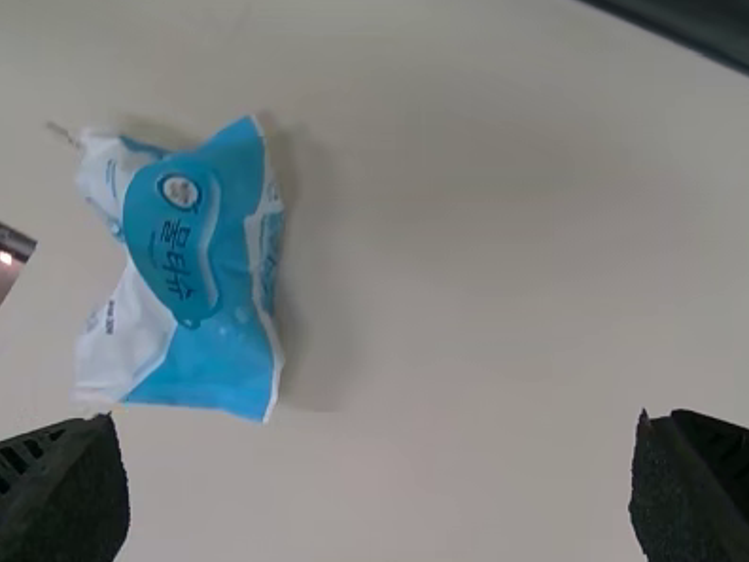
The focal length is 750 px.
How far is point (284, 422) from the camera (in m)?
0.358
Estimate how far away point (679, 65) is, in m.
0.397
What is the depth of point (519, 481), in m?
0.357
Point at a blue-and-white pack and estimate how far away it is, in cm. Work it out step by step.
Location: (180, 335)
Edges: (179, 152), (179, 403)
Size in pixels = 403 - 152 = 251 px
Actual size ≈ 10.8 cm
Distance = focal length * actual size / size in pixels = 750 * 10.8 / 251 = 32.3 cm
